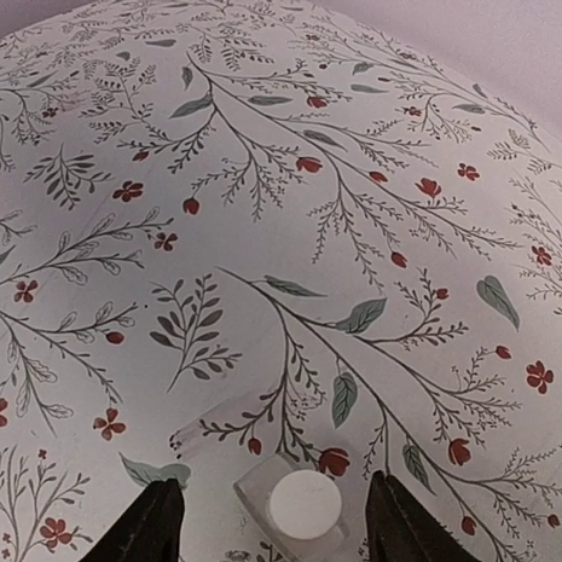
how much do we shift the wrist sideways to center the fingers on the small pale translucent bottle
Use cm.

Looks like 0.5 centimetres right.

